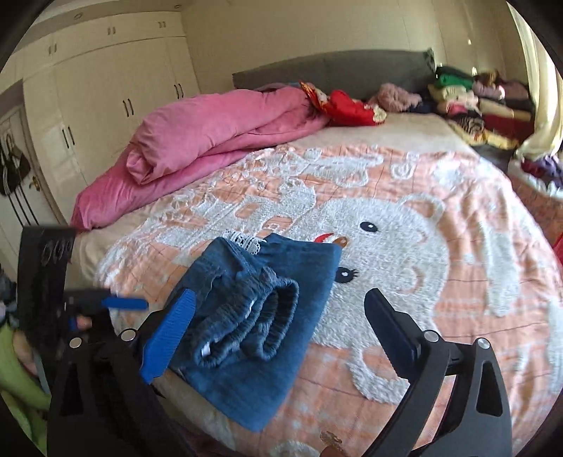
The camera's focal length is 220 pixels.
Report the depth difference of the pink duvet located at x=211, y=134 with respect to the surface at x=256, y=244.
How much farther the pink duvet located at x=211, y=134 is than the surface at x=256, y=244 from the camera: 0.331 m.
Is the camera more than 3 m away from the surface at x=136, y=124? Return a boolean.
false
I need to know: is the surface at x=186, y=379 over 0.4 m from the camera? Return a boolean.
false
